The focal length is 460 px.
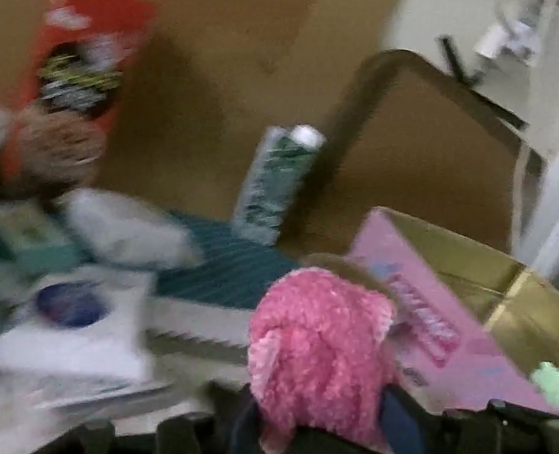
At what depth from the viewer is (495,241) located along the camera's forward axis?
2.035 feet

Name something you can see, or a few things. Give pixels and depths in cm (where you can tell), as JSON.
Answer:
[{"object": "green-white carton", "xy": [279, 181], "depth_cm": 45.0}, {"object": "teal book", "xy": [221, 273], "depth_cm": 36.6}, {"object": "pink box", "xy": [441, 334], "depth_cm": 32.7}, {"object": "fluffy pink soft toy", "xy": [319, 352]}, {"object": "red snack box", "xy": [87, 65], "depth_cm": 30.4}]

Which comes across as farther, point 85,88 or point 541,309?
point 541,309

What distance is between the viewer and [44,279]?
24.3 cm

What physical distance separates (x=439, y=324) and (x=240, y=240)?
0.210 m

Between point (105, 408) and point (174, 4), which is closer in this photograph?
point (105, 408)

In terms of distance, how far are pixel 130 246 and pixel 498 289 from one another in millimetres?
515

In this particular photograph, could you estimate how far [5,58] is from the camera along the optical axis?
0.363 m

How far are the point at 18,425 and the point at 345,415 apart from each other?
14.4cm

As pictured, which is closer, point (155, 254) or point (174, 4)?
point (155, 254)

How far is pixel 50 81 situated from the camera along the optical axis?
29.7 centimetres

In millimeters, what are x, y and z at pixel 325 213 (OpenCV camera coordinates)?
(54, -16, 539)

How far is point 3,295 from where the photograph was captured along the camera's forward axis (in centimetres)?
23.0

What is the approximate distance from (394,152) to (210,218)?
0.228 m

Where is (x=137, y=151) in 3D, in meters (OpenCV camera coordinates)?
(-0.148, -0.081, 0.452)

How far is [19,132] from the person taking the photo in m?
0.306

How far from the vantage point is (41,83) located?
0.969ft

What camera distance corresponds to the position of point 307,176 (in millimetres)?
522
